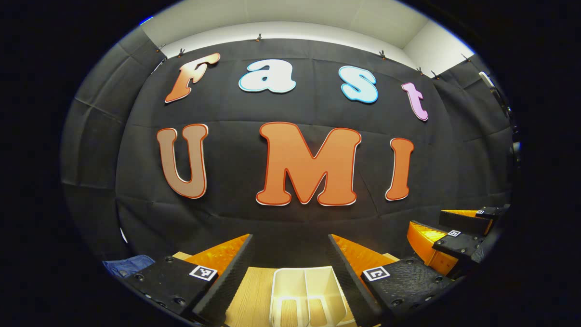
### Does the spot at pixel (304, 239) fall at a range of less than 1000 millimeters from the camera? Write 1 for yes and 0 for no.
1

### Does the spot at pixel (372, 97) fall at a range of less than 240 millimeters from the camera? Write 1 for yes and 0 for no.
0

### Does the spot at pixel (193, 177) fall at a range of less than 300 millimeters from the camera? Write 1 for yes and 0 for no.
0

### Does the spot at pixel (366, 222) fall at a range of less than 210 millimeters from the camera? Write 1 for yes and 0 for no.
0

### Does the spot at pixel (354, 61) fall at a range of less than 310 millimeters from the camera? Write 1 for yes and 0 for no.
0

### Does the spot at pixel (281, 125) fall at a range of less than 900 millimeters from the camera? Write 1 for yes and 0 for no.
1

